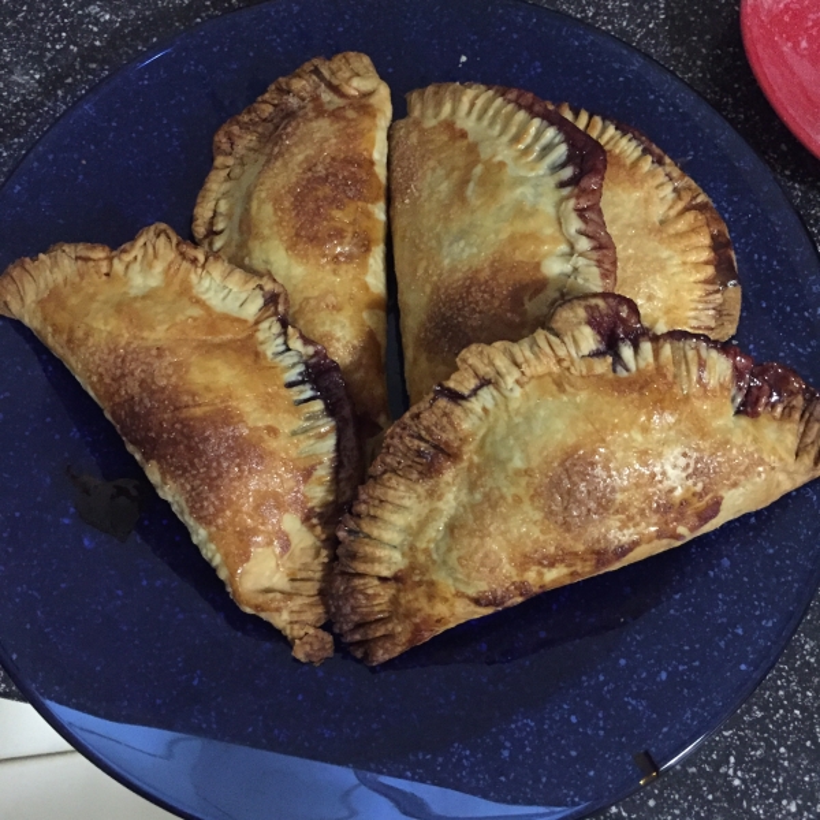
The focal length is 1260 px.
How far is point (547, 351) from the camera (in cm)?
36.0
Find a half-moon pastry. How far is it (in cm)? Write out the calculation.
Position in the image: (313, 211)
Endpoints: (289, 77), (362, 438)
Apparent size = sqrt((362 - 289)^2 + (438 - 77)^2) = 368 px
True size: about 12.0 cm
Distance from the camera = focal length * true size / apparent size = 1260 * 12.0 / 368 = 41.1 cm
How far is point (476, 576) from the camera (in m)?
0.36
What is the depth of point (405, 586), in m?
0.37
